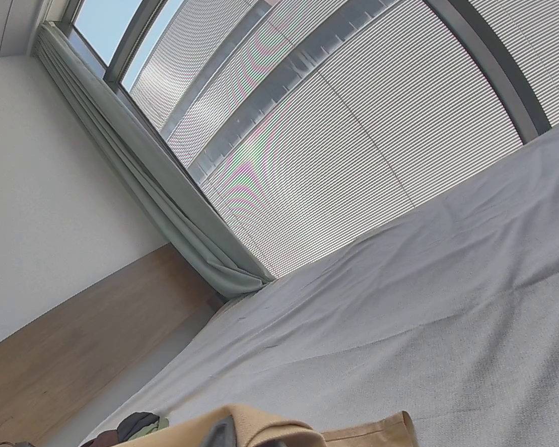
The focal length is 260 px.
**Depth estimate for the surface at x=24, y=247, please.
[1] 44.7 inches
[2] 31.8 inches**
[2]

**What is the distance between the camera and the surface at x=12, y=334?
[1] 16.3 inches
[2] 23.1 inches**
[2]

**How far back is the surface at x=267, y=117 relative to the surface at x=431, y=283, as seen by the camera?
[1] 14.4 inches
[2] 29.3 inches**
[2]

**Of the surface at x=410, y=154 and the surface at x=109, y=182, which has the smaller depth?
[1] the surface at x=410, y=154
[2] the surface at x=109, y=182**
[1]

